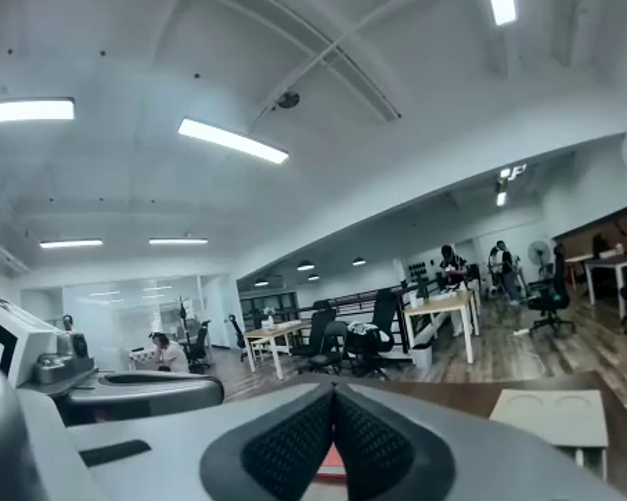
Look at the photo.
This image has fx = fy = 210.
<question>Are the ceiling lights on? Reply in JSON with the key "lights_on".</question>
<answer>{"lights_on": true}</answer>
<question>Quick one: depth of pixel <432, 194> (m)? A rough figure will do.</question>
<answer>That's 2.3m.</answer>
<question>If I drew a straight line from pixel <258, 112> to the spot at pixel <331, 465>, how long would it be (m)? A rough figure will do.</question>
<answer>Around 3.2m, point to point.</answer>
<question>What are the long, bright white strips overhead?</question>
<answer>Ceiling lights</answer>
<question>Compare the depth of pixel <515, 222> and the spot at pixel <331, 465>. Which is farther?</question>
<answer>That would be pixel <515, 222>.</answer>
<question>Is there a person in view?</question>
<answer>Yes, there are a few people in the background.</answer>
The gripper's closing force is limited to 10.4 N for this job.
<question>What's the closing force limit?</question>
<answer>10.4 N</answer>
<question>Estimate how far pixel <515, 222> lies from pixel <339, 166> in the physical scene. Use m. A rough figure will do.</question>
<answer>4.5m or so.</answer>
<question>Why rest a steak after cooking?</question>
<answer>Resting lets the juices settle so fewer run out when it's cut.</answer>
